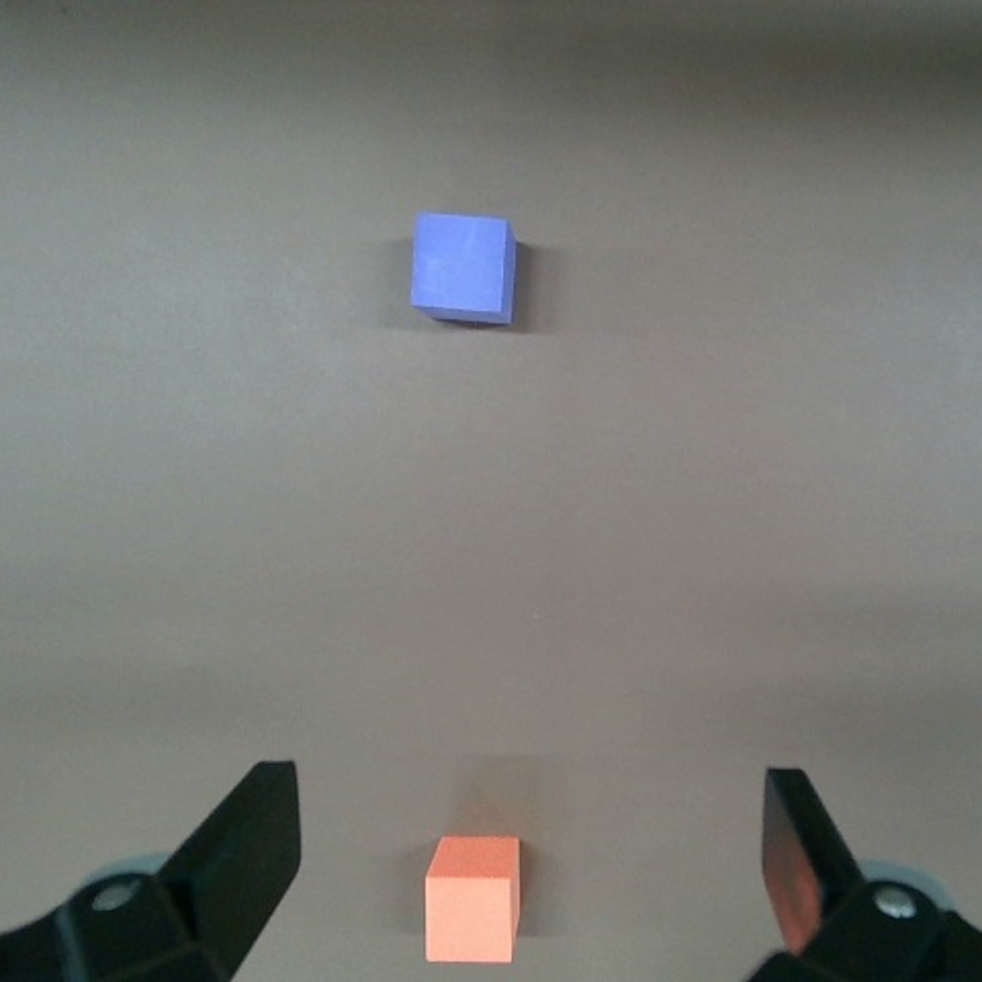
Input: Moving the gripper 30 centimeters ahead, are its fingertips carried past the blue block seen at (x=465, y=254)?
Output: Nope
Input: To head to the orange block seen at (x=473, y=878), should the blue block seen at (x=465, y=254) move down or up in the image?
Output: Down
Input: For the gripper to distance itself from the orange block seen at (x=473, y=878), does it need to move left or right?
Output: Right
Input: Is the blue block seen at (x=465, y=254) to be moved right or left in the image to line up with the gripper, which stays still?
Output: Right
